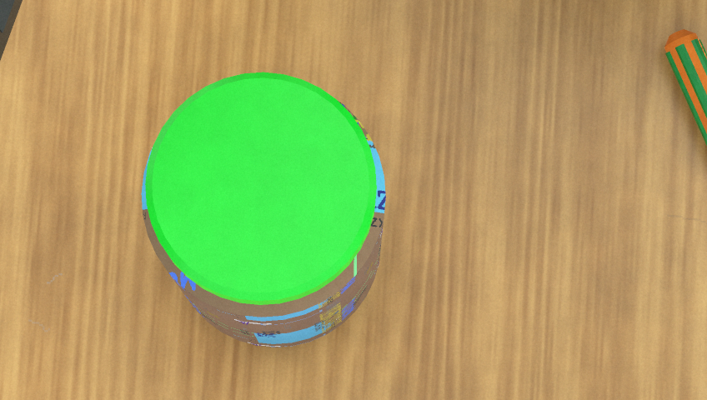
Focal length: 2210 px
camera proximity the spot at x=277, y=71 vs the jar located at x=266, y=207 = jar located at x=266, y=207
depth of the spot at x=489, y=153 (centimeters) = 73.2
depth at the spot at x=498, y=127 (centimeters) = 73.3
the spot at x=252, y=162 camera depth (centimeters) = 59.9
